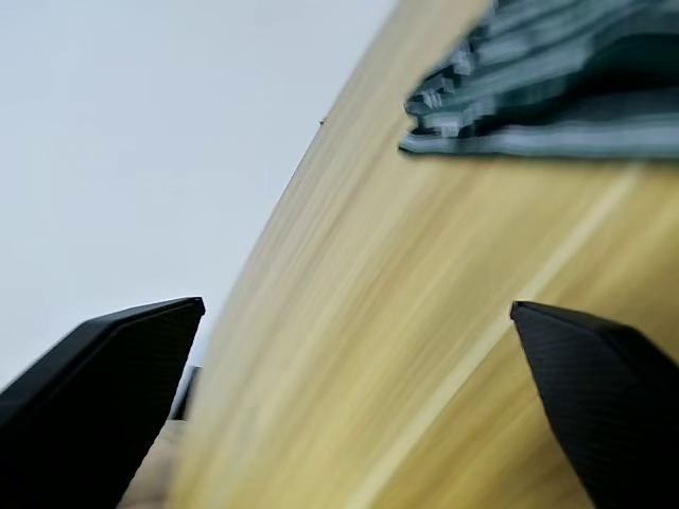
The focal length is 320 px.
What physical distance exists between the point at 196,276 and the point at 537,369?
782 millimetres

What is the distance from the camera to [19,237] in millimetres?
620

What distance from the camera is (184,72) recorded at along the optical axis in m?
0.566

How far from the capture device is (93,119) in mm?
564

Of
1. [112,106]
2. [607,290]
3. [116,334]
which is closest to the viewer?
[116,334]

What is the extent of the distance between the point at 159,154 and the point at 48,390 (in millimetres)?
695

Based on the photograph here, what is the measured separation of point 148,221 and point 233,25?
1.323 ft

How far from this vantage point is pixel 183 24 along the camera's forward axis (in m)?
0.532

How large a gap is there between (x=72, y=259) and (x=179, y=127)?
35.8 centimetres

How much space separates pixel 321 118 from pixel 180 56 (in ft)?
0.870

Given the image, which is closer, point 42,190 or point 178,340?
point 178,340

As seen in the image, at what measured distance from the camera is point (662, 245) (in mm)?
124

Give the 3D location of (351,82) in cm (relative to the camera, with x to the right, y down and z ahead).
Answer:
(1.3, -37.4, 62.1)

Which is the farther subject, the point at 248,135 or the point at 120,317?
the point at 248,135

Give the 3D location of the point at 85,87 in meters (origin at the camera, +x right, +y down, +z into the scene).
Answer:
(-0.438, -0.318, 0.537)

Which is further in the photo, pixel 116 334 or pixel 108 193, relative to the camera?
pixel 108 193

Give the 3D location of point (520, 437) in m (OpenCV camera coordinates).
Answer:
(0.072, 0.066, 0.132)

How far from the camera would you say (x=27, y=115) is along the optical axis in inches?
20.87

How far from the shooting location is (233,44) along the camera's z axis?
0.564 m

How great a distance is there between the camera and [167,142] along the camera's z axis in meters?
0.613

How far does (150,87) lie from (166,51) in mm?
66

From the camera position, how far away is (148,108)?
1.900ft

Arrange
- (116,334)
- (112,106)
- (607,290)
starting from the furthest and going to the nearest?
1. (112,106)
2. (607,290)
3. (116,334)
